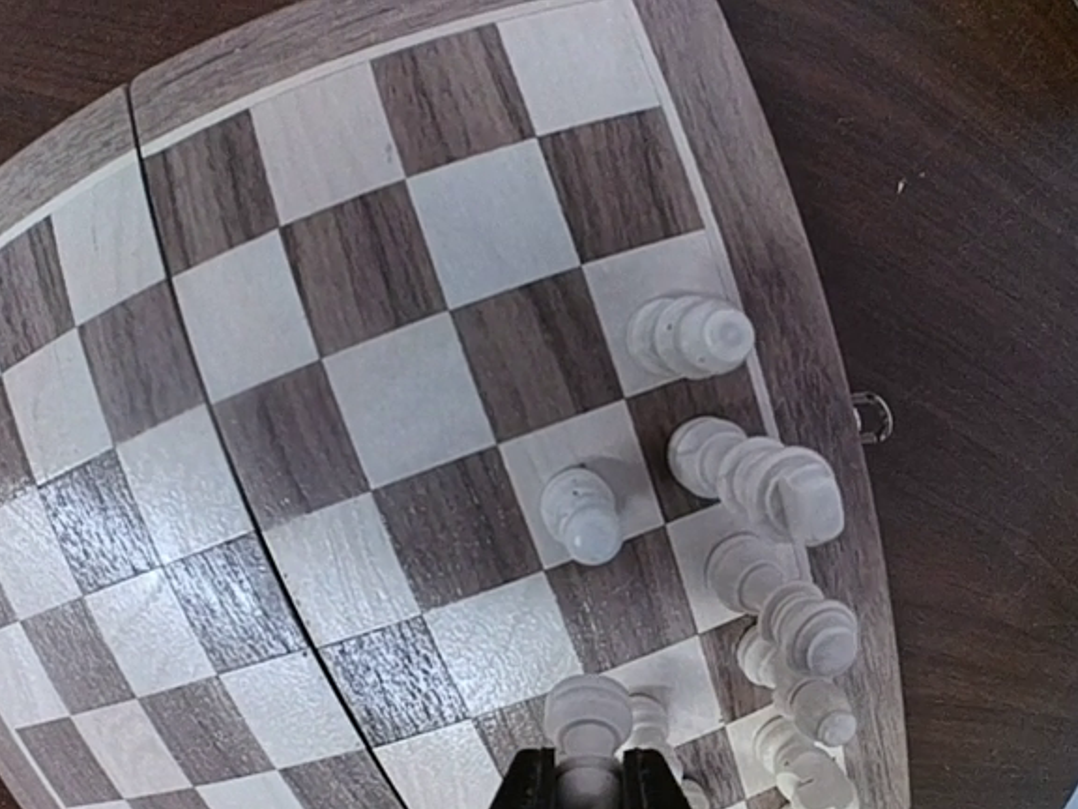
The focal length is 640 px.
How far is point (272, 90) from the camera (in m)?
0.116
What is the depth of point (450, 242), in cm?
12.8
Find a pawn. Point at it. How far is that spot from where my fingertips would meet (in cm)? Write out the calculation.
Where the fingertips would meet: at (588, 781), depth ≈ 9.2 cm
Pawn: at (695, 338), depth ≈ 10.0 cm
Ahead = object depth − fingertip depth = 10.0 − 9.2 = 0.8 cm
Right of the fingertips ≈ 1.7 cm
Down from the fingertips ≈ -7.1 cm
Total distance = √(ahead² + right² + down²) = √(0.8² + 1.7² + (-7.1)²) = 7.3 cm
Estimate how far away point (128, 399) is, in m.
0.121
